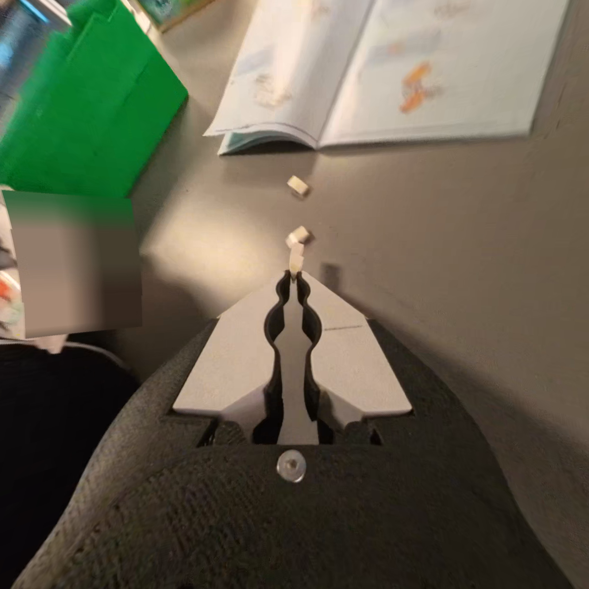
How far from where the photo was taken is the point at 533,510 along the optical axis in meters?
0.093

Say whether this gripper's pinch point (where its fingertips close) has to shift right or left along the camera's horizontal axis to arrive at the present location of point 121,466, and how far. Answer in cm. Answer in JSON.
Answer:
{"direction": "left", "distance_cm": 3.7}

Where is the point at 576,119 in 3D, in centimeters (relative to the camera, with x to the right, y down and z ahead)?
(13.6, -8.5, 12.0)

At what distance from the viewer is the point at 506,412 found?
104mm

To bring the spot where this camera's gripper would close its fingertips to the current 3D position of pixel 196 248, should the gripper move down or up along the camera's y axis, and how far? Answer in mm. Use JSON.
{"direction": "up", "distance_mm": 31}

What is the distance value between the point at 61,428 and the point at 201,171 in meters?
0.253

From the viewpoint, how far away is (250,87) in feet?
0.717

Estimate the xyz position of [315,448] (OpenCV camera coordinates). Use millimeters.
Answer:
(5, 33, 53)

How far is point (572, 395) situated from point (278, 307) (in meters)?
0.120

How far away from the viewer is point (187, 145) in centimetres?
29.4

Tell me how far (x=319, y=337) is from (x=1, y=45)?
3295 millimetres

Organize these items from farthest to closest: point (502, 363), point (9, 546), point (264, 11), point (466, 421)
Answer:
1. point (264, 11)
2. point (9, 546)
3. point (502, 363)
4. point (466, 421)

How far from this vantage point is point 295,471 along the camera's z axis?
0.054 meters

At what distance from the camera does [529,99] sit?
131 millimetres

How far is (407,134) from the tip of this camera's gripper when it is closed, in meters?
0.115

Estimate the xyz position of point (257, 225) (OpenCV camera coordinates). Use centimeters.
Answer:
(-3.0, -5.7, 20.4)

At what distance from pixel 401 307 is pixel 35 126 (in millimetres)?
375

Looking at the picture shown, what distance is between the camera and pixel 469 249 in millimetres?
126

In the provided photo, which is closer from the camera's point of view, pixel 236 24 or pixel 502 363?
pixel 502 363

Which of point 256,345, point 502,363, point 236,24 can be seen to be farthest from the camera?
point 236,24

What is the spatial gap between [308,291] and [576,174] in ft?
0.442

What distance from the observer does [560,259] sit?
4.27 inches

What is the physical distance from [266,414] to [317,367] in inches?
0.81

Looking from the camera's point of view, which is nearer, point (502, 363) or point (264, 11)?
point (502, 363)

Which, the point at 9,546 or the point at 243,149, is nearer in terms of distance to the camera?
the point at 9,546

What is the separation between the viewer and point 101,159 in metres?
0.296

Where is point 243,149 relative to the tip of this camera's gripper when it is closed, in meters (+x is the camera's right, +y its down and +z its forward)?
(-0.049, -0.127, 0.087)
